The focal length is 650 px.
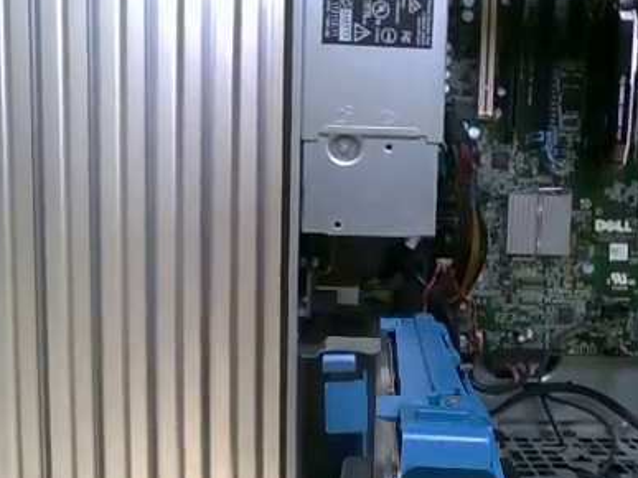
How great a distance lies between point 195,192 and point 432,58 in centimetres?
23.5

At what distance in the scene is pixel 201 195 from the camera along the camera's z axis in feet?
1.60

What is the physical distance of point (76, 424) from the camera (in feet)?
1.62

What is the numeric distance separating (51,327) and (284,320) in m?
0.25

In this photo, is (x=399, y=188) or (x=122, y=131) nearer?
(x=399, y=188)

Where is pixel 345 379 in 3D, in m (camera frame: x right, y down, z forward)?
(0.013, 0.070, 0.320)

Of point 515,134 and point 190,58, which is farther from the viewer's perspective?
point 190,58

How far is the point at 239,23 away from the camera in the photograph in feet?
1.58

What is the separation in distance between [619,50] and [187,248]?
0.32 metres

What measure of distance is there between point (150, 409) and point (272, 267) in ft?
0.46

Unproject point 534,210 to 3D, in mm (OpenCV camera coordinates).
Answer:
(148, -20, 437)

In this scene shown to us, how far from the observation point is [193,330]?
19.20 inches

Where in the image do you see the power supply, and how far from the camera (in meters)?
(366, 144), 0.307 meters

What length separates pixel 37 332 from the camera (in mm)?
493

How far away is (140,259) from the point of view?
48.9 centimetres

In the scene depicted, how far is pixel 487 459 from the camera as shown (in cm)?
11.2

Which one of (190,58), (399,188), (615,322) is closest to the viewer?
(399,188)

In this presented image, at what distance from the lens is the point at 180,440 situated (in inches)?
19.36
